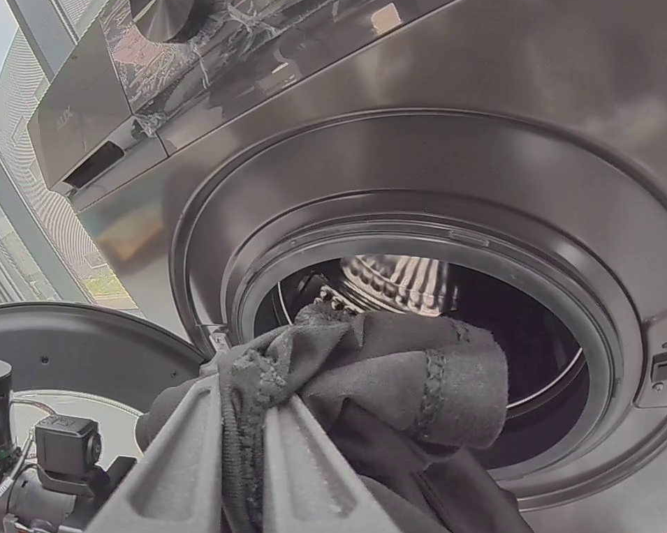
Operator: In this picture, how far from the camera is point (x=524, y=337), in centimetres?
Robot: About 48.2cm
Operator: Estimate depth: point (x=36, y=321). [centimetres]
Robot: About 26.7cm
Operator: Depth estimate for point (x=107, y=346), please. [centimetres]
Robot: About 30.4cm
Operator: At what distance from the camera does point (x=114, y=111) appear, in centimetres?
Robot: About 21.2cm
Operator: Which object lies further away from the lens, point (x=508, y=66) or point (x=91, y=8)?
Robot: Point (x=91, y=8)
Operator: Not the pixel distance, the real one: how far is point (x=114, y=111) from point (x=429, y=31), in centimetres?
Robot: About 21.6cm
